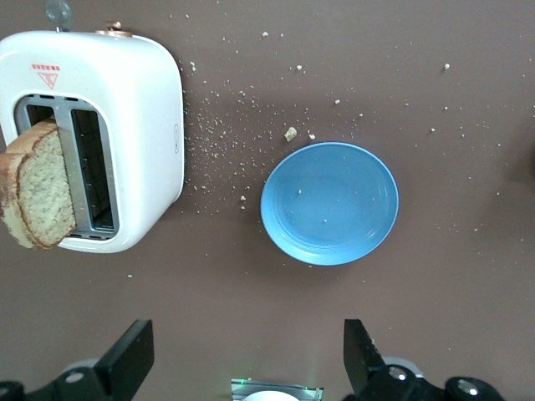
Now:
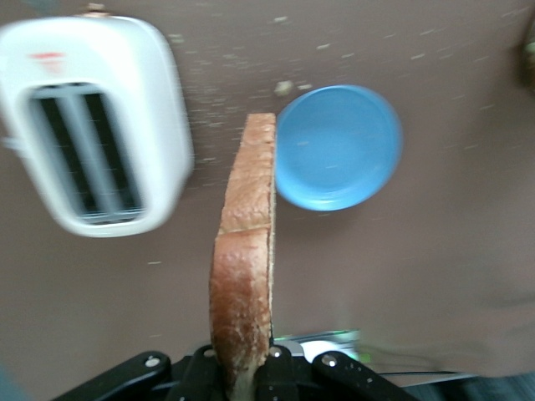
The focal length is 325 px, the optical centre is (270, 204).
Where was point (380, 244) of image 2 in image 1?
[365, 308]
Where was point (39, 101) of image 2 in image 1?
[30, 108]
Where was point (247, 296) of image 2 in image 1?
moved
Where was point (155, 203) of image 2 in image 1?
[128, 225]
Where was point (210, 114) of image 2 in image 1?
[213, 144]
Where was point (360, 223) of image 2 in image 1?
[347, 282]
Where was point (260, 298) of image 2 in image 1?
moved
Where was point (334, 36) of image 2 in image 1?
[352, 93]
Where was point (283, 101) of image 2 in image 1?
[290, 147]
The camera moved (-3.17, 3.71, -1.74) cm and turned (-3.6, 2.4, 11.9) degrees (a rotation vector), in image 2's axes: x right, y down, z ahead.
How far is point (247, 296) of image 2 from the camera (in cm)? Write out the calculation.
Same point in image 1: it moved, so can't triangulate
Depth ≈ 9.4 cm
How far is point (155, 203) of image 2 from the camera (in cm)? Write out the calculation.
Same point in image 1: (128, 225)
Lens distortion: small
With the camera's turn undone = (128, 225) rotated by (3.6, -2.4, -11.9) degrees = (118, 236)
Parallax in x = 118 − 155 = -37 px
Pixels from centre = 118 − 270 = -152 px
Depth = (focal length × move right − pixels from centre × move ahead) ÷ parallax = (325 × (-3.17) − (-152) × (-1.74)) ÷ (-37) = (-1030.25 − 264.48) ÷ (-37) = -1294.73 ÷ (-37) = 35.0 cm
